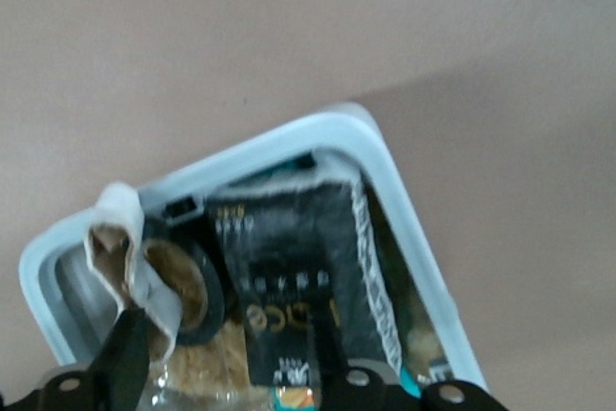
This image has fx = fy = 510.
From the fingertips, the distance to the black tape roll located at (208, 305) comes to 1.6 cm.
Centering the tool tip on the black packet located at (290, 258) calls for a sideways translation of 2.0 cm to the right.
